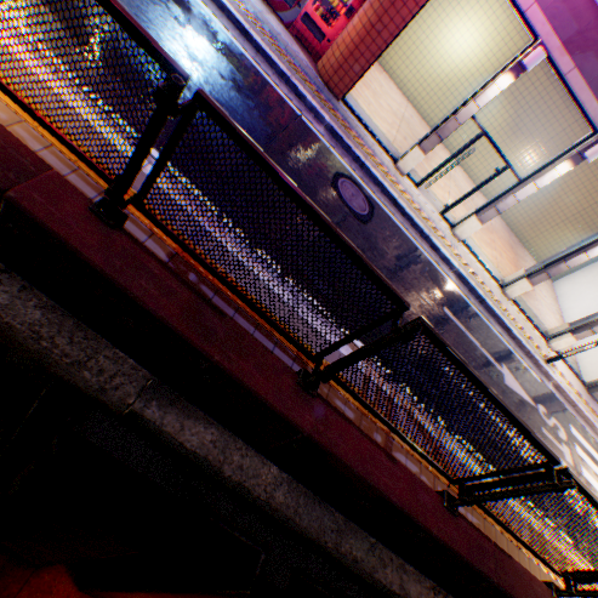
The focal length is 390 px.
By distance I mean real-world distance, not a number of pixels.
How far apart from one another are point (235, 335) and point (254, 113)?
6466 millimetres

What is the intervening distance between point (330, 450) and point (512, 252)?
17.4 m

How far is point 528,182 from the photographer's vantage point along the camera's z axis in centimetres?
1158

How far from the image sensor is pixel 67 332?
3.28m

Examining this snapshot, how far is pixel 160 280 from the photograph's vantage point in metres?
3.23

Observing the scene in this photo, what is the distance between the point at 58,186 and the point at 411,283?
26.3 ft

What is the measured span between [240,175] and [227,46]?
4045 millimetres

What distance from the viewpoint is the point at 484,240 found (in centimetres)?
1548

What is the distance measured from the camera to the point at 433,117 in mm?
17900

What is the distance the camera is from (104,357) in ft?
11.1

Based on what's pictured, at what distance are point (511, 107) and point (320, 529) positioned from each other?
18.6 meters

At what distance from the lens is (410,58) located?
1696cm

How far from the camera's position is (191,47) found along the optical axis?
7999 mm

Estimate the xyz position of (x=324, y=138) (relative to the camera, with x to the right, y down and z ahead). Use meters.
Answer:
(0.64, -4.01, 10.26)

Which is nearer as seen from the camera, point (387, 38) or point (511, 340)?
point (387, 38)

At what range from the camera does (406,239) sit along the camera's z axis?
35.2ft

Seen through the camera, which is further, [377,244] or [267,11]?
[267,11]

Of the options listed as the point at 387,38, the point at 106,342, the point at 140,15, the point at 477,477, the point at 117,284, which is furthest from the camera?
the point at 387,38

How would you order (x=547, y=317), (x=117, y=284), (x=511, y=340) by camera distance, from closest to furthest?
(x=117, y=284)
(x=511, y=340)
(x=547, y=317)

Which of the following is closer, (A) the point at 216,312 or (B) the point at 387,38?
(A) the point at 216,312

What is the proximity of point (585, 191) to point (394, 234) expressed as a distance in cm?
1299

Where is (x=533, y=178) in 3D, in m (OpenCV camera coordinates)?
(6.67, -3.37, 11.52)

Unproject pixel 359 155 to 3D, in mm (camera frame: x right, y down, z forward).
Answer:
(1608, -3757, 10730)
